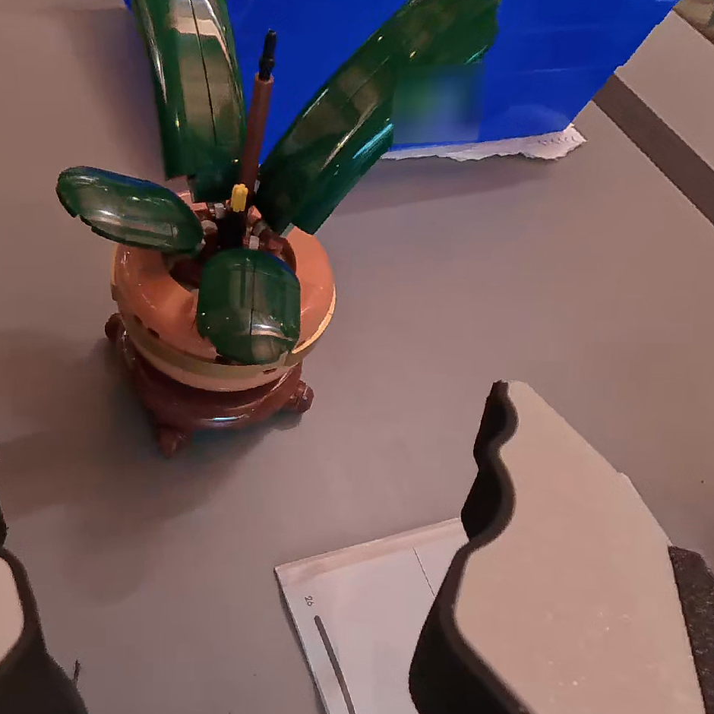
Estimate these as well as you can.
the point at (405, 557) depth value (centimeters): 25
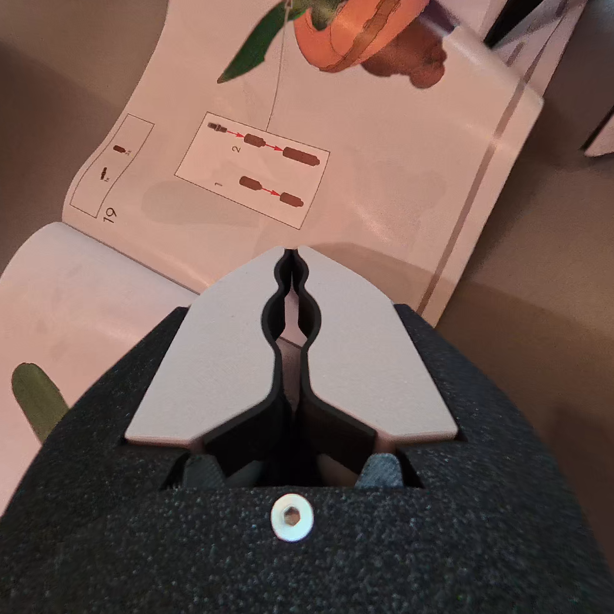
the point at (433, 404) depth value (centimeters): 7
